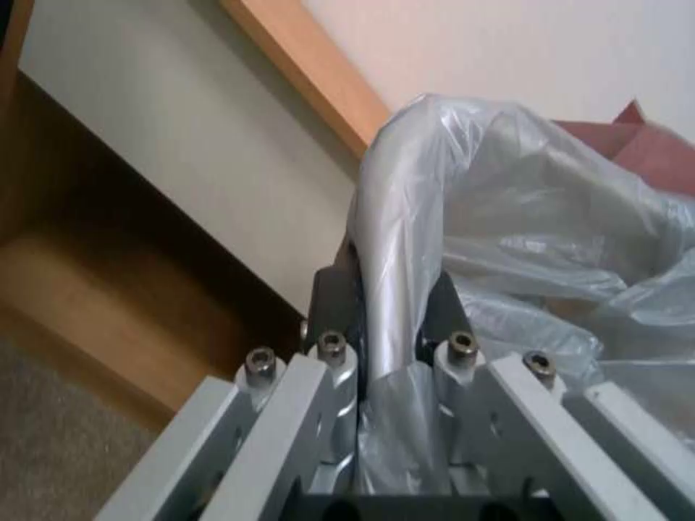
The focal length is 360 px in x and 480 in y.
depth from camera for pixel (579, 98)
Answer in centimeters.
62.2 centimeters.
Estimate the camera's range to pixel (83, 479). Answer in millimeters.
410 millimeters.
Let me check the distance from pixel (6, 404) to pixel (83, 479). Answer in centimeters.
10.7 centimeters.
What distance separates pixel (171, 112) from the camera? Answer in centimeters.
30.7 centimeters.
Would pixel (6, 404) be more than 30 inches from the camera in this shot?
No.
